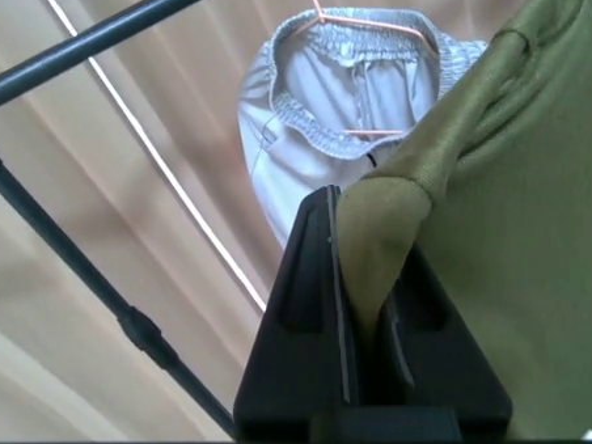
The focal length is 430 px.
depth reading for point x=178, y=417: 978 mm
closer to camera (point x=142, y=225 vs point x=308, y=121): point x=308, y=121
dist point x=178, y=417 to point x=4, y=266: 528 mm
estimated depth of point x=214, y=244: 762 mm
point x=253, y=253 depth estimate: 795 mm
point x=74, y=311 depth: 744 mm
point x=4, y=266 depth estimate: 654 mm
